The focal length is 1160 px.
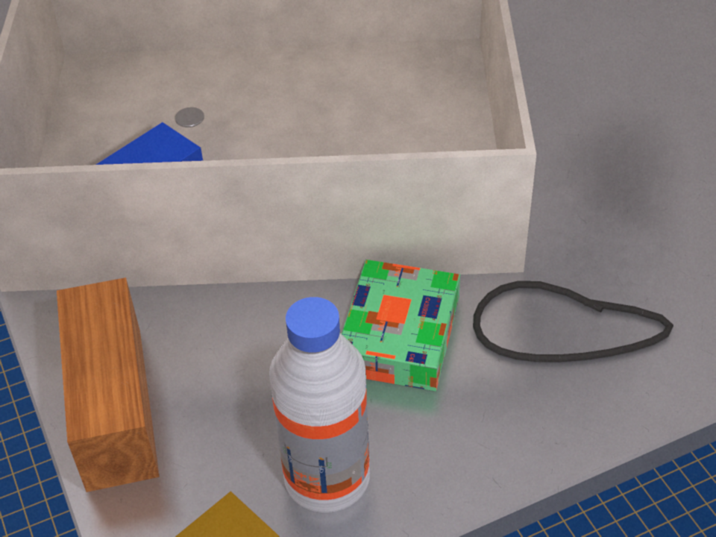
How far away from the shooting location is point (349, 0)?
1.052 m

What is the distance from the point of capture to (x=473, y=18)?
106.9cm

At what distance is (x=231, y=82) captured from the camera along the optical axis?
1.052 meters

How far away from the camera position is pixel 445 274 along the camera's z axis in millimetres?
852

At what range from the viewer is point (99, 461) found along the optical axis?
747mm

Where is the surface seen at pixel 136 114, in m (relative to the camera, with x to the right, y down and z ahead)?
(-0.195, -0.136, 1.026)

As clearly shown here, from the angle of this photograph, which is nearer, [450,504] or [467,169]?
[450,504]

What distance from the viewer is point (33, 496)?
1859 mm

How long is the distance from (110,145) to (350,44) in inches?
9.67

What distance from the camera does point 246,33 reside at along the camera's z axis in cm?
107.6

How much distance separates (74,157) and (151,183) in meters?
0.205

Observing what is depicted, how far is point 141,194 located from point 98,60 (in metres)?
0.310

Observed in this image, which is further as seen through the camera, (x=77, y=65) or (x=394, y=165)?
(x=77, y=65)

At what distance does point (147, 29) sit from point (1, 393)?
110.9cm

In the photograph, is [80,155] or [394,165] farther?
[80,155]

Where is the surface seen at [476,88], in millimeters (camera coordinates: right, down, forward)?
(105, -160, 1036)

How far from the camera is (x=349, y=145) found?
3.244 feet

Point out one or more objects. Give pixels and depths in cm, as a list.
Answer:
- coin (189, 117): 101.8 cm
- bottle (321, 409): 67.0 cm
